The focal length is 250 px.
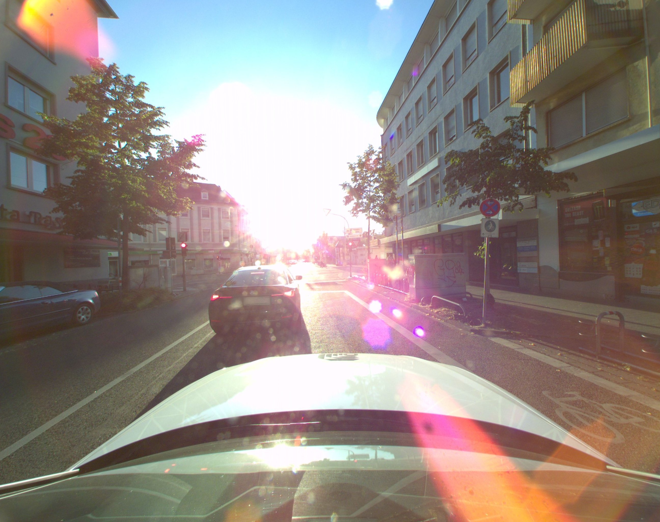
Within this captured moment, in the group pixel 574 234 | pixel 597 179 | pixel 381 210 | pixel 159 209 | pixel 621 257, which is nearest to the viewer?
pixel 621 257

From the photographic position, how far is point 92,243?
11.4 m

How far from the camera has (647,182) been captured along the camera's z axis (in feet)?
20.1

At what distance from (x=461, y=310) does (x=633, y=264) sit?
496 centimetres

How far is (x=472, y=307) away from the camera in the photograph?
22.1ft

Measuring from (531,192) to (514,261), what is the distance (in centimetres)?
762

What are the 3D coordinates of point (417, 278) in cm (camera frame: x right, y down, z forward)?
(296, 67, 882)

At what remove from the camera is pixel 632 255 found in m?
6.83

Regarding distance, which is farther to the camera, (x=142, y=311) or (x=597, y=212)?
(x=142, y=311)

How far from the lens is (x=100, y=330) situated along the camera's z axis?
20.8 feet

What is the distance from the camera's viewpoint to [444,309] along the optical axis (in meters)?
6.83

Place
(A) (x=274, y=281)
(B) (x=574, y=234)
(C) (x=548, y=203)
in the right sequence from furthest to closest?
(C) (x=548, y=203) → (B) (x=574, y=234) → (A) (x=274, y=281)

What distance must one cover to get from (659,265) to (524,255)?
370 cm

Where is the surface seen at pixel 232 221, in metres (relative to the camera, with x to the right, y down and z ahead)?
(-16.94, -6.30, 41.11)

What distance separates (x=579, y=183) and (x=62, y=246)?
721 inches

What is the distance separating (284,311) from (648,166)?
9819 millimetres

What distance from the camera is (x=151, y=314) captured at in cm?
834

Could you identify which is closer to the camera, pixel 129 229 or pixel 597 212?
pixel 597 212

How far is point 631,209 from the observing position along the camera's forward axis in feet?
22.1

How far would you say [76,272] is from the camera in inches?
471

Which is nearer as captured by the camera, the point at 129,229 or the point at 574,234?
the point at 574,234

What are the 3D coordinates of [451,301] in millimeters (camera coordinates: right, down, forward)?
(3841, 1357, 8101)

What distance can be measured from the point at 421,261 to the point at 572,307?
4.16 m
